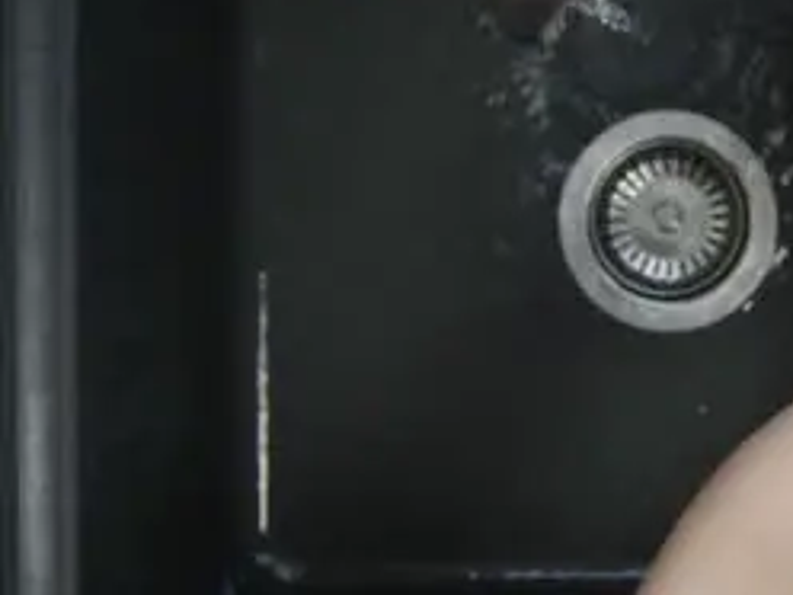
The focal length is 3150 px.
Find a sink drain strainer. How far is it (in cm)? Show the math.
Location: (669, 222)
Opposite edges: (628, 119), (711, 321)
Apparent span = sqrt((711 - 628)^2 + (321 - 119)^2) = 218 px
True span ≈ 11.2 cm
Distance = focal length * true span / apparent span = 3150 * 11.2 / 218 = 161.8 cm
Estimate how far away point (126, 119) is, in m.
1.48
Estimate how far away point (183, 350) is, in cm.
155.5
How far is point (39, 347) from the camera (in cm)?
141.8
